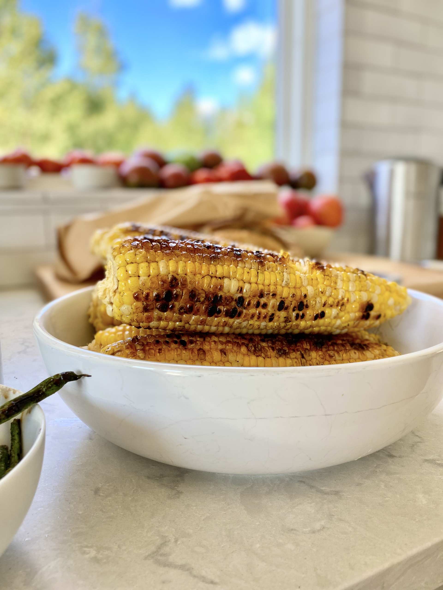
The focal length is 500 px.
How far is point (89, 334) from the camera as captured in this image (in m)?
0.46

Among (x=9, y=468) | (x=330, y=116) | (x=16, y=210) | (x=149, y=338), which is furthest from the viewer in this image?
(x=330, y=116)

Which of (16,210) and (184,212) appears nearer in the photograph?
(184,212)

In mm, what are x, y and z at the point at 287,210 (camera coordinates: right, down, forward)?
(169, -217, 1284)

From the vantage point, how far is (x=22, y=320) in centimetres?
61

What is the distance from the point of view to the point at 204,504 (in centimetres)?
28

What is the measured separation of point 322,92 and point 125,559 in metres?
1.82

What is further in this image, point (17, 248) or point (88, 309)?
point (17, 248)

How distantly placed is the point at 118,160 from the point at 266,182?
1.41ft

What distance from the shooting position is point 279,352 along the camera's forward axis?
34 cm

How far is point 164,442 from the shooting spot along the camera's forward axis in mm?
282

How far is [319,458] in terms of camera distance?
285 mm

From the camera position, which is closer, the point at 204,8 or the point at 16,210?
the point at 16,210

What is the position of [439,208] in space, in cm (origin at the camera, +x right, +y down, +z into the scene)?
(79, -31, 181)

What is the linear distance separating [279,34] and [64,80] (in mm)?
807

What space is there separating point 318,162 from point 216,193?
3.32ft

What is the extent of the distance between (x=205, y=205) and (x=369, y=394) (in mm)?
736

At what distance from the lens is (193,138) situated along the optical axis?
1.79 metres

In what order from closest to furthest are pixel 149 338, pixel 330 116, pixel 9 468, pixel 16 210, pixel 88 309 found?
pixel 9 468
pixel 149 338
pixel 88 309
pixel 16 210
pixel 330 116

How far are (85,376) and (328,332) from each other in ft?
0.61

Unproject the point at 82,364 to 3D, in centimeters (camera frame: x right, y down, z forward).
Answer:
(-8, 4, 28)

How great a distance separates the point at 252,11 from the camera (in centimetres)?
174

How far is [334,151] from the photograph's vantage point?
5.84ft
